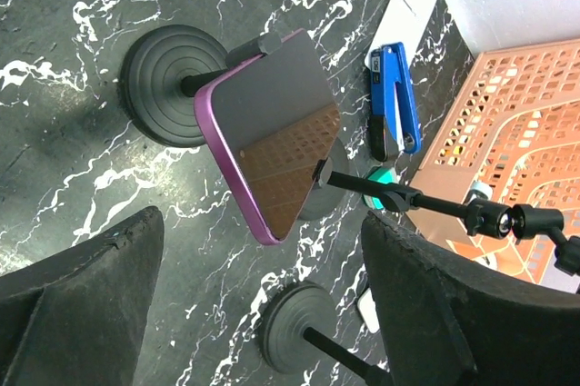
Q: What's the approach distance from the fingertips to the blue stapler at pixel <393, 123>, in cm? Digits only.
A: 29.4
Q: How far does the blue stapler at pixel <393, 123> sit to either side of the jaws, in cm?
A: right: 16.7
